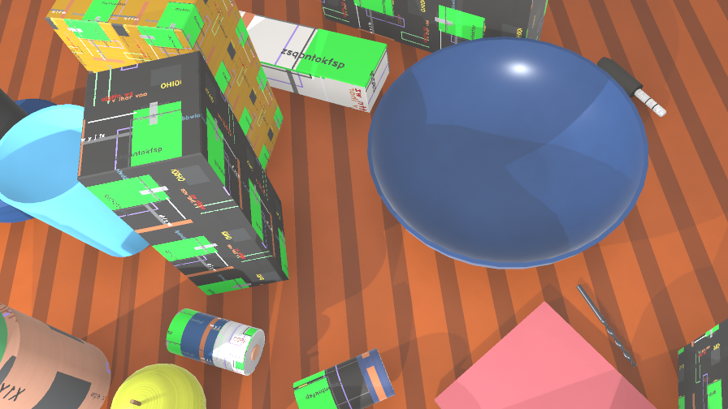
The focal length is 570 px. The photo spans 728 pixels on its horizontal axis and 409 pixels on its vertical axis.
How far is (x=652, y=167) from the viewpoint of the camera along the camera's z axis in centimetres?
45.2

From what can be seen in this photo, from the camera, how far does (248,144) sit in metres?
0.396

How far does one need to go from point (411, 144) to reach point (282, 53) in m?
0.144

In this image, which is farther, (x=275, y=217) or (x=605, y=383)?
(x=275, y=217)

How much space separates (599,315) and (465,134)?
0.581ft

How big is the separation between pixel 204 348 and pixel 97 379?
0.265 ft

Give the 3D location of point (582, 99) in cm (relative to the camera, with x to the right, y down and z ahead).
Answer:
(17.2, -8.3, 45.3)

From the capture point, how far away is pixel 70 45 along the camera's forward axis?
14.98 inches

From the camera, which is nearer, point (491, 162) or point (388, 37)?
point (491, 162)

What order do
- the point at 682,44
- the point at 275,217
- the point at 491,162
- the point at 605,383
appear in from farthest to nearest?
the point at 682,44 > the point at 491,162 > the point at 275,217 > the point at 605,383

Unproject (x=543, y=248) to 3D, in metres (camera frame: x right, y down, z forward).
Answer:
(0.128, 0.032, 0.410)

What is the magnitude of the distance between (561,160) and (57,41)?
520 mm

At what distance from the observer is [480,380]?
38.6 centimetres

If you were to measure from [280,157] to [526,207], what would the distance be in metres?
0.210

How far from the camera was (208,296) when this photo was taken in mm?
448

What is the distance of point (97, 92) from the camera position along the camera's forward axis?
0.313 m

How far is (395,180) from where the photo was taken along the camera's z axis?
445 millimetres

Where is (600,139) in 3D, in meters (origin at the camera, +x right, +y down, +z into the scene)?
(0.182, -0.050, 0.442)

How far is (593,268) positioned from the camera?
0.420m

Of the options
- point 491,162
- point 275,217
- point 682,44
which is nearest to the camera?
point 275,217

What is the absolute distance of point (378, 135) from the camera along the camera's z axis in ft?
1.451

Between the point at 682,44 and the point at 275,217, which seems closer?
the point at 275,217

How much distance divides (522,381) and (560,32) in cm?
32.0
